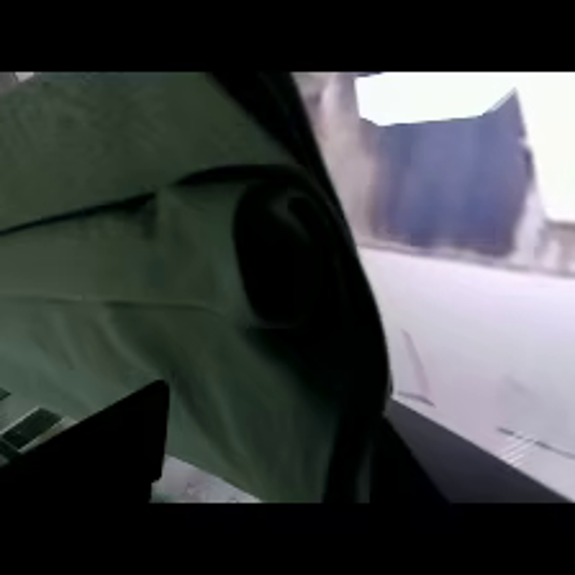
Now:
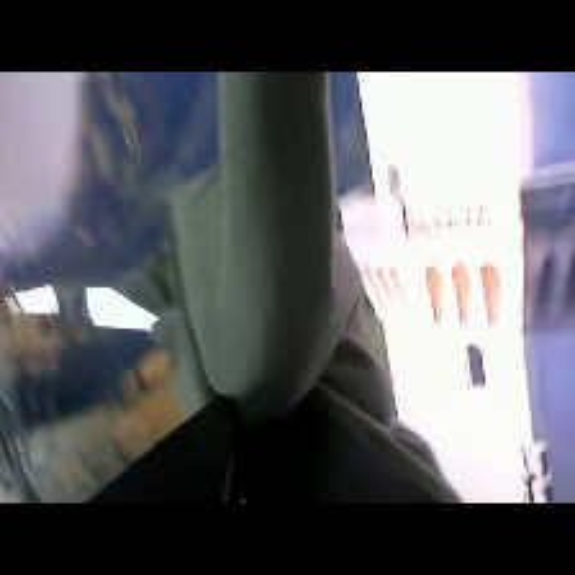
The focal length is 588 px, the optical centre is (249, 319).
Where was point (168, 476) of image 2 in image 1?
on the gripper
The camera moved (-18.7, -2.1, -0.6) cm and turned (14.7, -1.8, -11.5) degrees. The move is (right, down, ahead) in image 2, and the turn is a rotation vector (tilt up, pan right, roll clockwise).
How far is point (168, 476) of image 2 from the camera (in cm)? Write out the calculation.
In image 1: it moves with the camera, so can't triangulate
Depth by eye ≈ 10.6 cm
